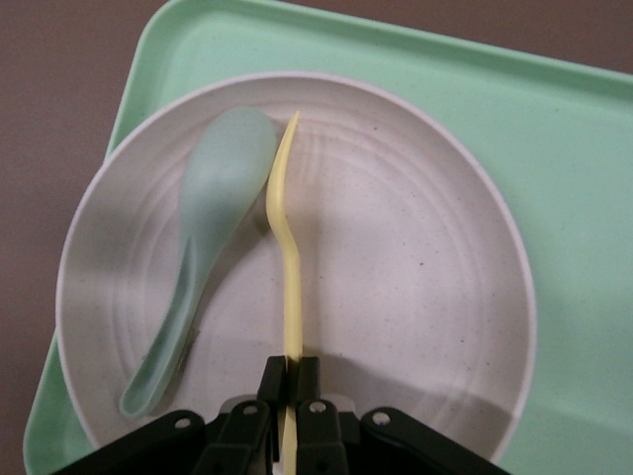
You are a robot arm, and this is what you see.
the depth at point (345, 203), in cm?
16.8 centimeters
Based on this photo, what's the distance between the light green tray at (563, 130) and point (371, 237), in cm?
9.2 centimeters
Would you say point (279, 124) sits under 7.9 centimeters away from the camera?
No
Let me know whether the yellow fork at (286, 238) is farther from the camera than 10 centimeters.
Yes
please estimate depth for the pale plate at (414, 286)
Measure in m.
0.164 meters
